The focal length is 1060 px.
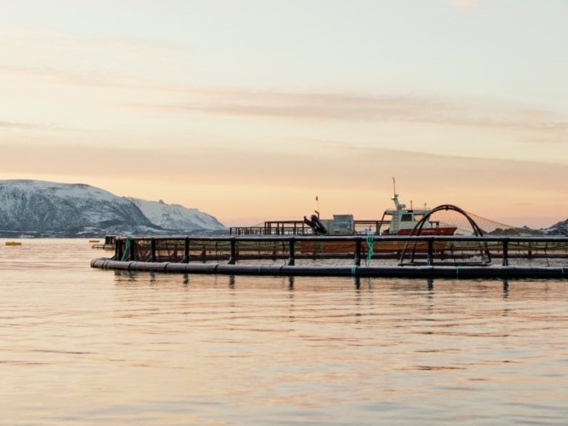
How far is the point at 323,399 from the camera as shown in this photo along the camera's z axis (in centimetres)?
1091

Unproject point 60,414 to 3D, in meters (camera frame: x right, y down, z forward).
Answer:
(-2.14, 1.93, 10.12)

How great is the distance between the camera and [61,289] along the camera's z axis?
1273 inches

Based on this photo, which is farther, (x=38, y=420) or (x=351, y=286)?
(x=351, y=286)

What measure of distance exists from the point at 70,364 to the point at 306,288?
17.5m

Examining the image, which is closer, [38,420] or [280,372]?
[38,420]

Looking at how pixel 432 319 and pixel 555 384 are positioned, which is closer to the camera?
pixel 555 384

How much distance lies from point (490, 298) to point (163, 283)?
1238 cm

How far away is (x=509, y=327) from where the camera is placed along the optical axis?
18.4 m

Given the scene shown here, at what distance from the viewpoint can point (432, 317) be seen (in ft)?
67.5

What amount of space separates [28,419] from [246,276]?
93.7ft

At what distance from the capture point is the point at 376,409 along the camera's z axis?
1034 centimetres

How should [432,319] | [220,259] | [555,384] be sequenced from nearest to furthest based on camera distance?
1. [555,384]
2. [432,319]
3. [220,259]

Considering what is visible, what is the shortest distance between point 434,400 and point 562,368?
3.07 meters

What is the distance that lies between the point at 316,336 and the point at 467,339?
7.83ft

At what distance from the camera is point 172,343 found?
16.0 m

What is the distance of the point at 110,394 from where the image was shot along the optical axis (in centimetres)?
1126

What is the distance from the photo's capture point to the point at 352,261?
2183 inches

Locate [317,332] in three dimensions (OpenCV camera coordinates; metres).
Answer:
(0.55, 2.00, 17.63)

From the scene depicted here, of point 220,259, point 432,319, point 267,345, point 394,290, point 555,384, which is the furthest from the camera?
point 220,259

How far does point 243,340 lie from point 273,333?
1117mm

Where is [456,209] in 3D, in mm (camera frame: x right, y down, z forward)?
(7487, -165, 45790)

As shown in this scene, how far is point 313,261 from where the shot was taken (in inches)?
2138
